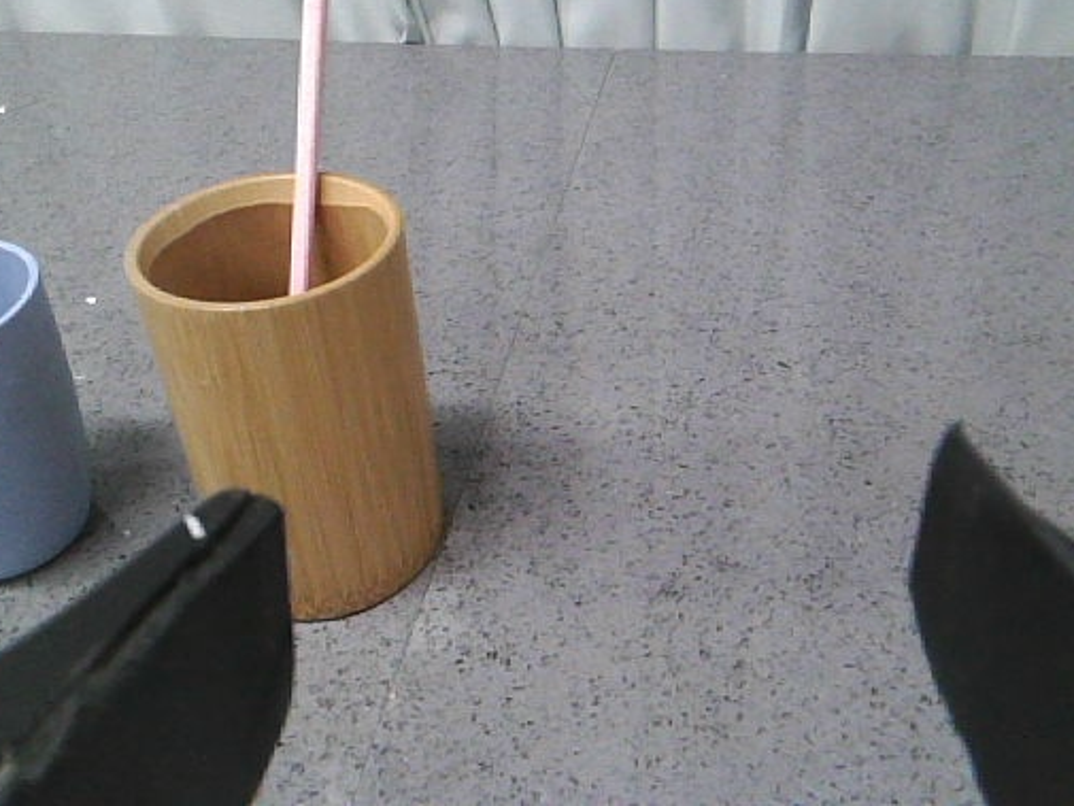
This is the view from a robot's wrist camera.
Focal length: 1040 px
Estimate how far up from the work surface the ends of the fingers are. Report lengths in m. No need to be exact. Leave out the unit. 0.20
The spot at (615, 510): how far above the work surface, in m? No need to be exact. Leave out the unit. 0.00
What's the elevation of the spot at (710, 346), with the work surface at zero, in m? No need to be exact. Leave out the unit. 0.00
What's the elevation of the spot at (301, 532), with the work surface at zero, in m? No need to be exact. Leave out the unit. 0.04
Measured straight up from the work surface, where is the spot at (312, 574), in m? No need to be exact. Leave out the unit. 0.02
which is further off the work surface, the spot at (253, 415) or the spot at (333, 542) spot at (253, 415)
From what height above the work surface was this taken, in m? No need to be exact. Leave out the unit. 0.29
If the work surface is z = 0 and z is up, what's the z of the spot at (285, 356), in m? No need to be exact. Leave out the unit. 0.11
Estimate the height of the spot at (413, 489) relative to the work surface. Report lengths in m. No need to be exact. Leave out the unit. 0.04
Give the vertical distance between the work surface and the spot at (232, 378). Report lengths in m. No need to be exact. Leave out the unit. 0.11
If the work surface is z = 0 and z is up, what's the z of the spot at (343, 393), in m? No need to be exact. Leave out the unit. 0.09
